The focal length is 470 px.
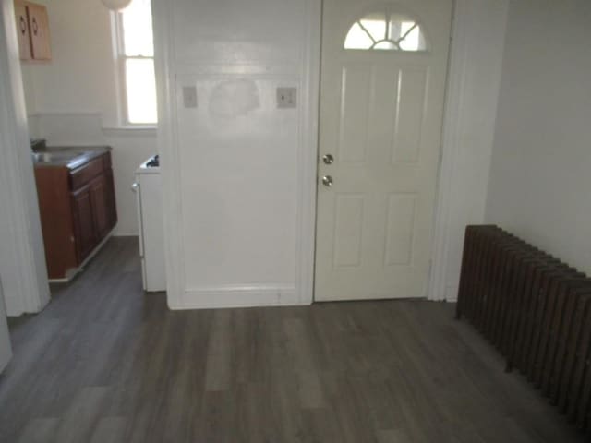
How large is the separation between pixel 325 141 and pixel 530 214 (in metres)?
1.35

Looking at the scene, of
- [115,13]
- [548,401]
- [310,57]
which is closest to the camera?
[548,401]

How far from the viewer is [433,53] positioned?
10.1 feet

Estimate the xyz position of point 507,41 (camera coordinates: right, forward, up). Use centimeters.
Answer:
(139, 304, 118)

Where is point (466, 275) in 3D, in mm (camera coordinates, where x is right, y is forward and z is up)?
(1130, 3068, -356)

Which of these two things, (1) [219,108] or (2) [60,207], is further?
(2) [60,207]

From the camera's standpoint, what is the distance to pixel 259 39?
2.93 meters

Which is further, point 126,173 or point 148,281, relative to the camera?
point 126,173

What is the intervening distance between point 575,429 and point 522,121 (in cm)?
175

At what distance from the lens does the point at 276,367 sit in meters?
2.65

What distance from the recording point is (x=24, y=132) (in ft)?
10.2

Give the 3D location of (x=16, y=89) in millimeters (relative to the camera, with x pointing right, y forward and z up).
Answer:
(-1791, 2982, 849)

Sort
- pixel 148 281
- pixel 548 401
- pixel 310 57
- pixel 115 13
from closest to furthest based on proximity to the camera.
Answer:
pixel 548 401 < pixel 310 57 < pixel 148 281 < pixel 115 13

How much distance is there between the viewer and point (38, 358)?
2689 millimetres

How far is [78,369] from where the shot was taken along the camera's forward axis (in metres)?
2.60

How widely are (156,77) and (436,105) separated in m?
1.85

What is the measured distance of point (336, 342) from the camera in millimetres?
2928

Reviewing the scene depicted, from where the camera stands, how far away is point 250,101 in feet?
9.96

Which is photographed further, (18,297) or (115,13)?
(115,13)

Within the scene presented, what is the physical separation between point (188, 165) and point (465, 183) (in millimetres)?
1933

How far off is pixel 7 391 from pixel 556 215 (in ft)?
9.99

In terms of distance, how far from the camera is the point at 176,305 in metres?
3.32

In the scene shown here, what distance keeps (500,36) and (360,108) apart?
103 centimetres
